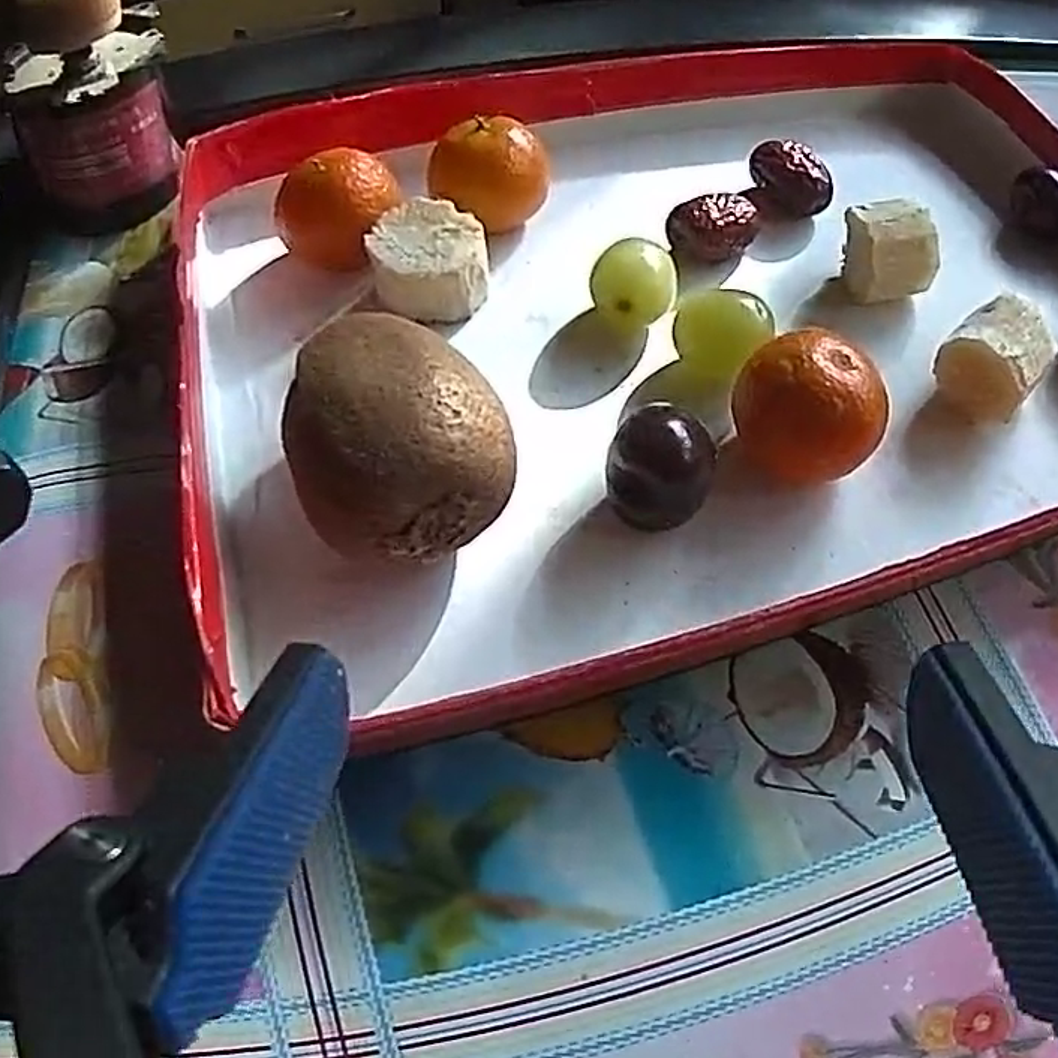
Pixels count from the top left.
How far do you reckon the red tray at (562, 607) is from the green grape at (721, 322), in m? 0.080 m
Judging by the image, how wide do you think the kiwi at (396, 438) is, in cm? 4.8 cm
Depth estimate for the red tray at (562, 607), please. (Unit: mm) 195 mm
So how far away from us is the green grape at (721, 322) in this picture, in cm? 22.6 cm
